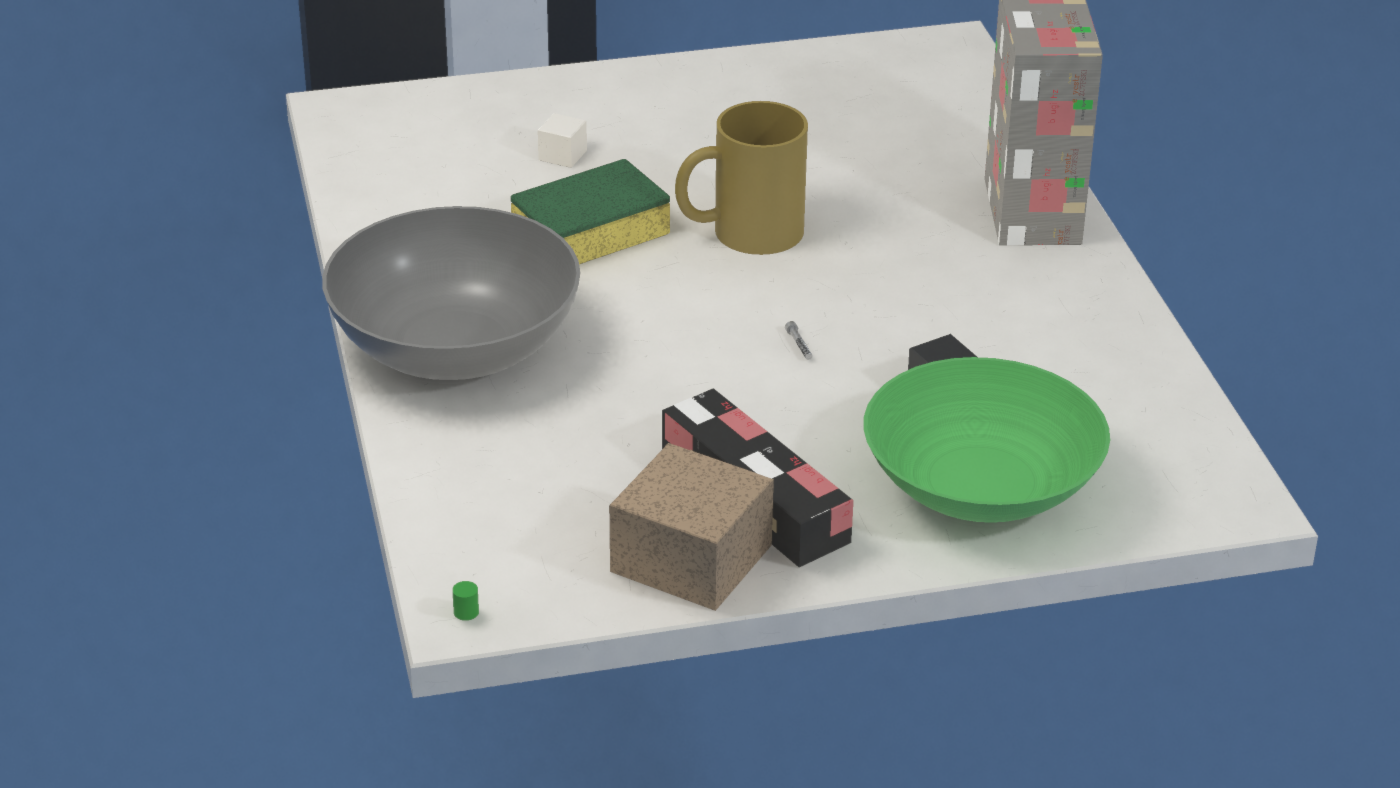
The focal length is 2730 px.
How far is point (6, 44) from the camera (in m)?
3.862
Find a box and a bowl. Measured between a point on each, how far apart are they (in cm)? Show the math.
Box: at (691, 526), depth ≈ 180.0 cm
Bowl: at (451, 290), depth ≈ 211.0 cm
Gap in the image plane ≈ 25.0 cm
Depth gap = 211.0 − 180.0 = 31.0 cm
Straight-line distance = √(gap in the image plane² + depth gap²) = √(25.0² + 31.0²) = 39.8 cm
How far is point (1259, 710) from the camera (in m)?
2.766
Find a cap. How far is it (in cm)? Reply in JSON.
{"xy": [465, 600], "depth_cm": 180.1}
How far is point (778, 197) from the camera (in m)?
2.145
